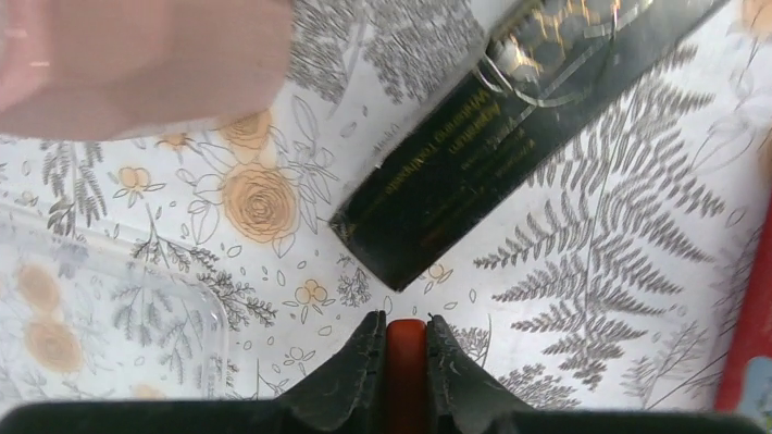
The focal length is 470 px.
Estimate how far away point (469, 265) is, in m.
0.222
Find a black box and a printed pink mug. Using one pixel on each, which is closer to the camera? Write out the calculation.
Black box: pixel (574, 48), depth ≈ 14.0 cm
Printed pink mug: pixel (75, 70), depth ≈ 11.3 cm
Depths: 11.3 < 14.0
Answer: printed pink mug
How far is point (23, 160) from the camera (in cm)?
24.5
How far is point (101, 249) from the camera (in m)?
0.258
